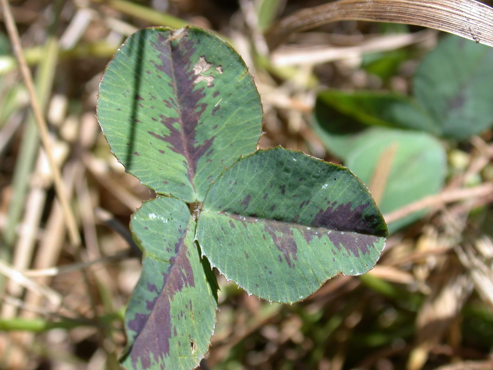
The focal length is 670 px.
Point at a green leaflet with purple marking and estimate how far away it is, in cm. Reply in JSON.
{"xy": [289, 224], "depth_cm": 4.7}
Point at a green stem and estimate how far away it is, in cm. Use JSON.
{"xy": [30, 141], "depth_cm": 7.0}
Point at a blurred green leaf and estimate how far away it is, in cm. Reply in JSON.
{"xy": [369, 151], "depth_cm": 6.8}
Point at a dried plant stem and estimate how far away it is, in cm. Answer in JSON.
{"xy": [76, 266], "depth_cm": 5.8}
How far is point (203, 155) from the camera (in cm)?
4.9
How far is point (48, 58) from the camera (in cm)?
7.2
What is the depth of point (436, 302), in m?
0.068
